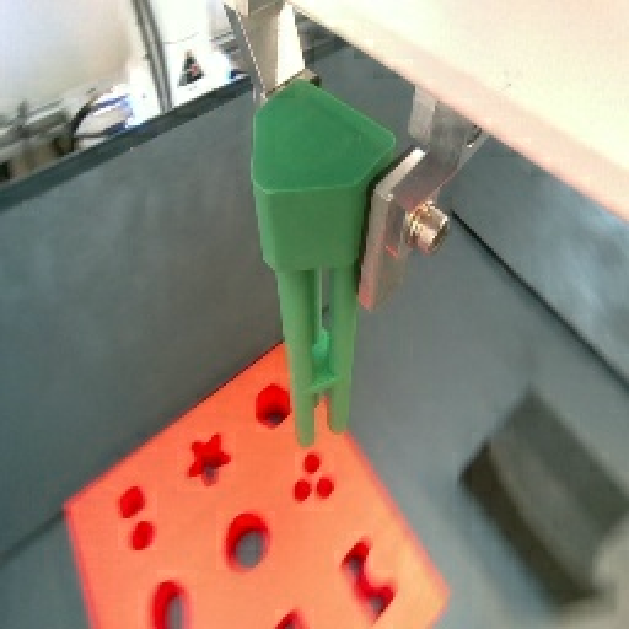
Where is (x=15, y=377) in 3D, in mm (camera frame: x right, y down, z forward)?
(-260, 40, 340)

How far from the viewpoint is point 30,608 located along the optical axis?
337 millimetres

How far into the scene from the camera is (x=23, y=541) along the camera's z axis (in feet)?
1.174

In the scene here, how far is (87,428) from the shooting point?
37.1 centimetres

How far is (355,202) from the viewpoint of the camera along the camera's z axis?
114 mm

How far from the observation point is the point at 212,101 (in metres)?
0.407

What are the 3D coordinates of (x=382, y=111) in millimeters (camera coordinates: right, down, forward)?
(93, -191, 475)

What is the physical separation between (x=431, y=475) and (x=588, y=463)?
0.150 metres

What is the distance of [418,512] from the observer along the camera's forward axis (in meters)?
0.380

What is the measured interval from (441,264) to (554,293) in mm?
141

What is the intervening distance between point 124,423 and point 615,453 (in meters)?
0.518

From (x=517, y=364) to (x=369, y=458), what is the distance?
20.5cm

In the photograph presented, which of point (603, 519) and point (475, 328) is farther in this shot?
point (475, 328)

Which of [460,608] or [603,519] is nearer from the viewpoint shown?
[460,608]

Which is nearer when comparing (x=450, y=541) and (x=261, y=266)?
(x=450, y=541)

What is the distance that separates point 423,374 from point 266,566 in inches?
9.51

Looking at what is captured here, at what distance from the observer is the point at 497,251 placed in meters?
0.529

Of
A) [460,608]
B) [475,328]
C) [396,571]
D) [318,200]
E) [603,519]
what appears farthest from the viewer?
[475,328]

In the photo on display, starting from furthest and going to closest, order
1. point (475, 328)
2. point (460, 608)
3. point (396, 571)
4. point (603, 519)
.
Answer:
point (475, 328)
point (603, 519)
point (460, 608)
point (396, 571)

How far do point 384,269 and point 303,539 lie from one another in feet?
0.810

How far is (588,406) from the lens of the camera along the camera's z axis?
17.12 inches

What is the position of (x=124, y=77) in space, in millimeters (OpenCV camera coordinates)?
(-344, -339, 717)

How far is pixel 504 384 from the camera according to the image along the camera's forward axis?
44.6 cm
